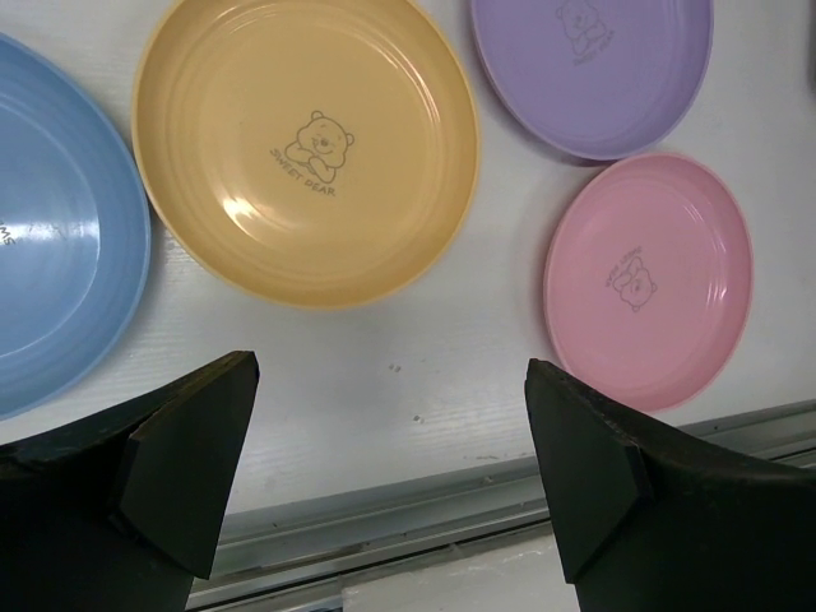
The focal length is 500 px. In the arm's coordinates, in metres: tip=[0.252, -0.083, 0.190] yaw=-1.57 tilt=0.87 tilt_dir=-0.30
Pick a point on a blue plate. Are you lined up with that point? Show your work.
Blue plate: pixel (74, 217)
Going straight down, the gripper lands at: (305, 318)
Error right in the picture ≈ -0.123 m
Error up in the picture ≈ 0.057 m
Picture right, in the arm's axes = (cos(yaw), sin(yaw)) = (cos(-1.57), sin(-1.57)) = (0.001, -1.000)
Picture up, in the arm's axes = (-sin(yaw), cos(yaw)) = (1.000, 0.001)
Move = error right × picture right + error up × picture up = -0.123 × (0.001, -1.000) + 0.057 × (1.000, 0.001) = (0.057, 0.123) m
Goal = tip + move = (0.252, -0.083) + (0.057, 0.123) = (0.309, 0.040) m
Length of the move = √(0.057² + 0.123²) = 0.136 m
Lined up (within 0.02 m)? 0.136 ≥ 0.02, so no
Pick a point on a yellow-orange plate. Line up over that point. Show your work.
Yellow-orange plate: pixel (307, 128)
Going straight down, the gripper lands at: (305, 318)
Error right in the picture ≈ 0.001 m
Error up in the picture ≈ 0.116 m
Picture right, in the arm's axes = (cos(yaw), sin(yaw)) = (cos(-1.57), sin(-1.57)) = (0.001, -1.000)
Picture up, in the arm's axes = (-sin(yaw), cos(yaw)) = (1.000, 0.001)
Move = error right × picture right + error up × picture up = 0.001 × (0.001, -1.000) + 0.116 × (1.000, 0.001) = (0.116, -0.001) m
Goal = tip + move = (0.252, -0.083) + (0.116, -0.001) = (0.368, -0.084) m
Length of the move = √(0.116² + (-0.001)²) = 0.116 m
Lined up before the move (within 0.02 m)? 0.116 ≥ 0.02, so no
